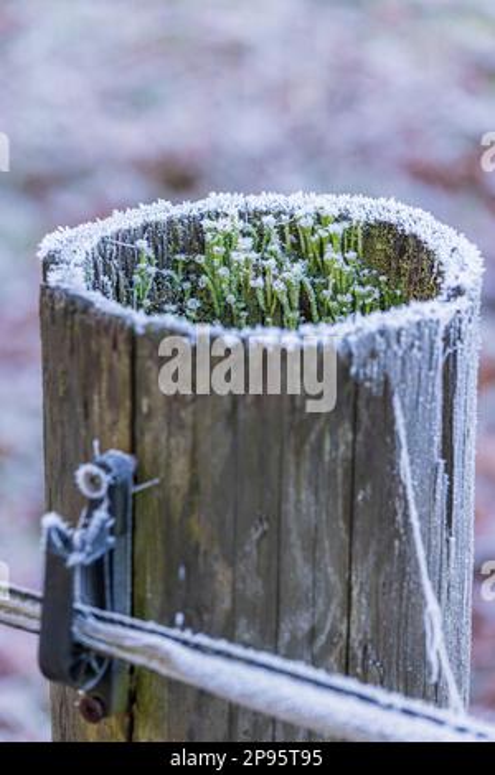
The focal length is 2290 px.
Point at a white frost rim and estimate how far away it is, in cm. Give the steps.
Pixel: (352, 206)
Edges: (38, 253), (480, 263)
Apparent span = sqrt((480 - 38)^2 + (263 - 253)^2) = 442 px
True span: about 12.0 cm
Depth = focal length * true span / apparent span = 2290 * 12.0 / 442 = 62.2 cm
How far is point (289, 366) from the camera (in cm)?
54.6
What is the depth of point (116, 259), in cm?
63.7
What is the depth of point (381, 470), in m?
0.562
